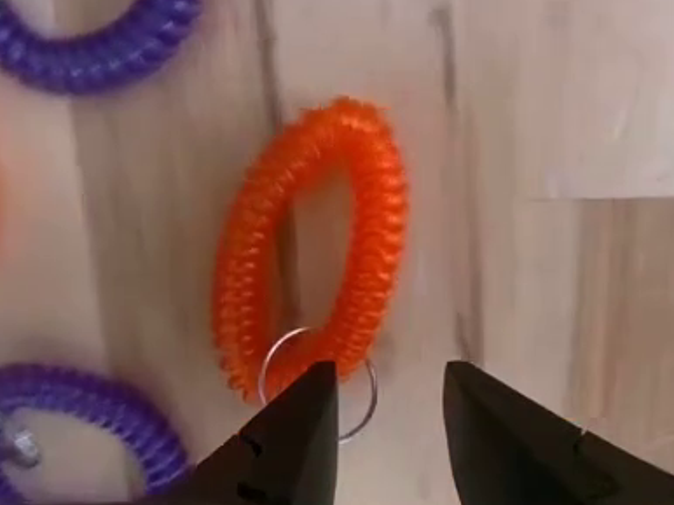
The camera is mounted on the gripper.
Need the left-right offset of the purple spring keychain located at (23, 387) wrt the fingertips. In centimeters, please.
Left 8.2 cm
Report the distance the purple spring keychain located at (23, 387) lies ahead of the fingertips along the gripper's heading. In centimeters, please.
Around 1.5 cm
